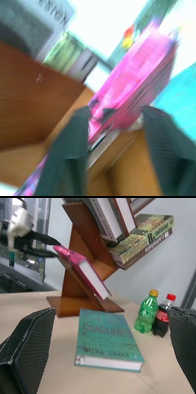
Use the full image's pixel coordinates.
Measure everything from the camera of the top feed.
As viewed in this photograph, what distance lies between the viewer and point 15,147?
29.8cm

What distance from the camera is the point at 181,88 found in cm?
33.4

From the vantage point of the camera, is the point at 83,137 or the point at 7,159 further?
the point at 7,159

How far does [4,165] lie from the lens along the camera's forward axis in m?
0.266

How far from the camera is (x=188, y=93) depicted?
1.021ft

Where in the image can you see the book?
[133, 85]

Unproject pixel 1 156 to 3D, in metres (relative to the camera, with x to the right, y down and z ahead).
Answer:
(-0.164, 0.099, 0.273)

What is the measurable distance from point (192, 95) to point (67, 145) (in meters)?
0.306

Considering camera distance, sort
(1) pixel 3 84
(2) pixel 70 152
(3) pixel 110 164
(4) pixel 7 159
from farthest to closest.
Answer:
1. (3) pixel 110 164
2. (4) pixel 7 159
3. (1) pixel 3 84
4. (2) pixel 70 152

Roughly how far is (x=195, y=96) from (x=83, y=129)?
292 millimetres

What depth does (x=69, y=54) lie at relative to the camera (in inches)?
11.18

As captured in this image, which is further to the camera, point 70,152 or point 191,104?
point 191,104

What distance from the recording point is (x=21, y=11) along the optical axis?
0.545 ft

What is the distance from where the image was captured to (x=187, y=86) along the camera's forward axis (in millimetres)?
323

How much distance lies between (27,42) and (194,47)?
401 mm

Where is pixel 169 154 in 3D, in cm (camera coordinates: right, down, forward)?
(2.9, 2.3, 6.4)

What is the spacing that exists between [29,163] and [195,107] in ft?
1.058

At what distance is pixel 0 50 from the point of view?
0.169 meters
